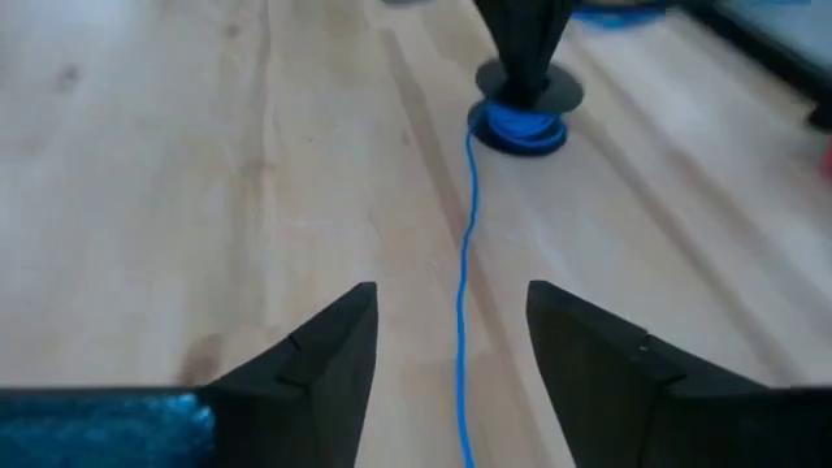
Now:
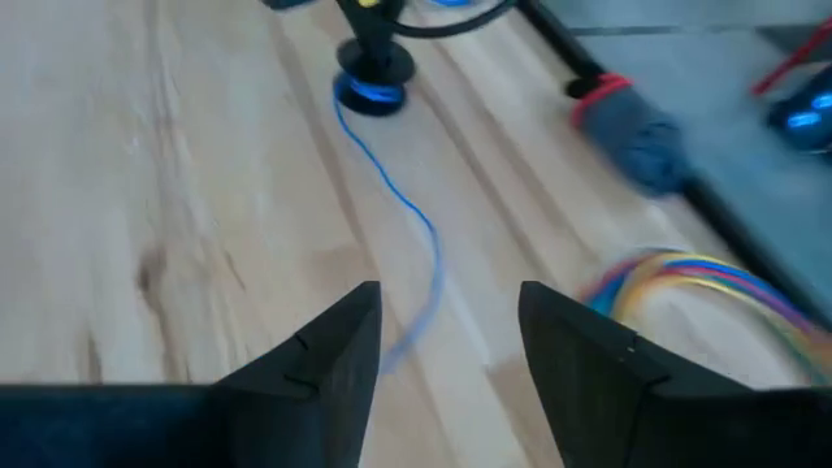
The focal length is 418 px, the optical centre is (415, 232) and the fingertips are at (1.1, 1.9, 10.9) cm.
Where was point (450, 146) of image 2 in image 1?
[627, 195]
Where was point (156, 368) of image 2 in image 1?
out of view
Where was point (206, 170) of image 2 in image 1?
[292, 230]
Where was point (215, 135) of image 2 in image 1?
[311, 183]
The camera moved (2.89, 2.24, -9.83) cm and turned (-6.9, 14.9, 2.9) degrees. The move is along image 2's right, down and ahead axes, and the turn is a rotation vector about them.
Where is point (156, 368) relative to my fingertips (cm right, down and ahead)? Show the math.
In image 1: out of view, so can't triangulate
Depth ≈ 21.4 cm
Right of the camera = (x - centre x) · depth / focal length = (156 - 415) · 21.4 / 418 = -13.3 cm
Down from the camera = (y - centre y) · depth / focal length = (368 - 232) · 21.4 / 418 = 7.0 cm
Offset = (right, down, depth) - fingertips = (-13.3, 7.0, 21.4) - (1.1, 1.9, 10.9) = (-14.4, 5.1, 10.5) cm
Between the fingers? no
